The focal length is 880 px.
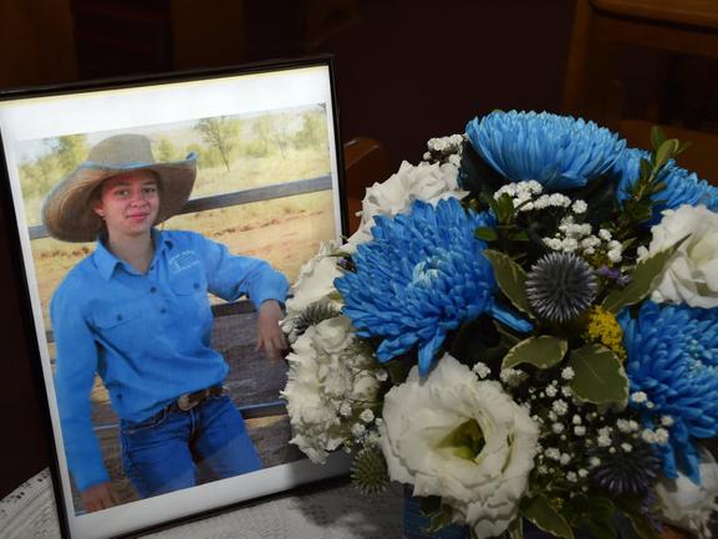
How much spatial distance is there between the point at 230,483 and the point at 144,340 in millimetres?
161

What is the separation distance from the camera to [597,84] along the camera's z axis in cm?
138

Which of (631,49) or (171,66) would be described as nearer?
(171,66)

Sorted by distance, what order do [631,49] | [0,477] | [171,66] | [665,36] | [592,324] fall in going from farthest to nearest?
1. [631,49]
2. [171,66]
3. [0,477]
4. [665,36]
5. [592,324]

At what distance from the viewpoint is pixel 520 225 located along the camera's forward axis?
622mm

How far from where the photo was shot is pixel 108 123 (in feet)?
2.48

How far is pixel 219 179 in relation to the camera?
2.67ft

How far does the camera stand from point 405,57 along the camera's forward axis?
3241 millimetres

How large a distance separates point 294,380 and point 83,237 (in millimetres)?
233

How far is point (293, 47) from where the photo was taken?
3181 mm

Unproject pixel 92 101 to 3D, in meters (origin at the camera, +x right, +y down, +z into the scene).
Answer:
(-0.23, -0.14, 0.75)

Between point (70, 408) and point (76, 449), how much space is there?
4 cm

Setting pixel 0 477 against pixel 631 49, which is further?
pixel 631 49

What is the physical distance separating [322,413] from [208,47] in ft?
5.94

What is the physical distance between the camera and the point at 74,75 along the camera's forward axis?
6.18 ft

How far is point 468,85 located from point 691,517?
2.53 meters

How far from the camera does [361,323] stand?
23.5 inches

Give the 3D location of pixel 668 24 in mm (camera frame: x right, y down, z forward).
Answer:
(425, -336, 1210)

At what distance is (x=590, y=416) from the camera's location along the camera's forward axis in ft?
1.91

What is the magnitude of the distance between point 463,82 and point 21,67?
158cm

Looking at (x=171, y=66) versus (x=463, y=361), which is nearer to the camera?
(x=463, y=361)

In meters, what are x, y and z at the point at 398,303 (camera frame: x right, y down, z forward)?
(0.03, 0.02, 0.59)

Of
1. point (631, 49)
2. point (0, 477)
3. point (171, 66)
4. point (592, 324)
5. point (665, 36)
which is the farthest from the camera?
point (631, 49)
